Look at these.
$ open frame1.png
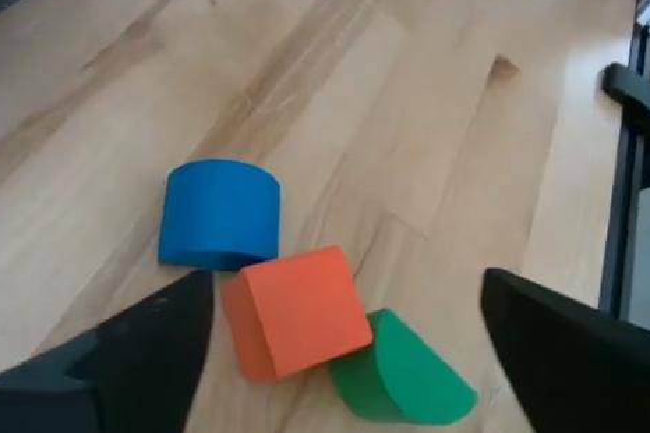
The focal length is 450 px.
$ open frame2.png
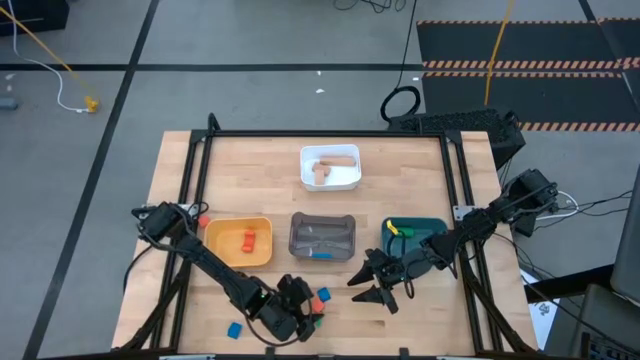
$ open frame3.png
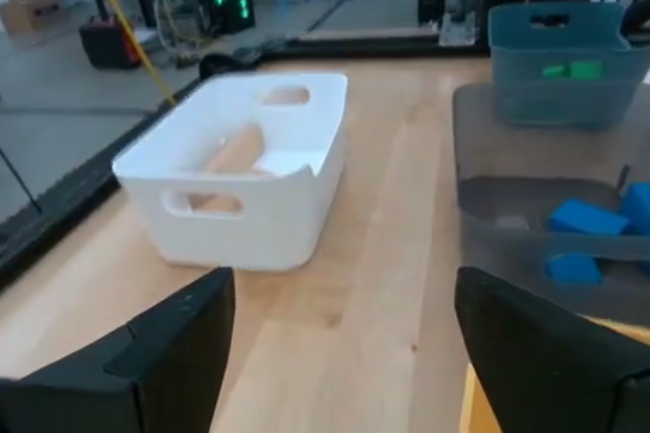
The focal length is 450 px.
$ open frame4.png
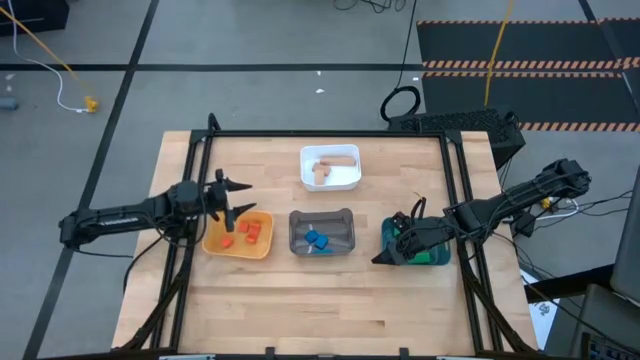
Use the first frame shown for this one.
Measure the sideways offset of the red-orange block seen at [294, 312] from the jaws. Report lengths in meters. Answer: left by 0.012 metres
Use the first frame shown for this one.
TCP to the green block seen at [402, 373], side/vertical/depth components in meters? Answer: right by 0.017 metres; down by 0.027 metres; forward by 0.004 metres
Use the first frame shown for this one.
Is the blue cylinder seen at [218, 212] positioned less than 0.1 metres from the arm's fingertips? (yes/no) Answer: yes
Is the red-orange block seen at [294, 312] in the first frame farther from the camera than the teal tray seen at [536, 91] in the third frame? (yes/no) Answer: no
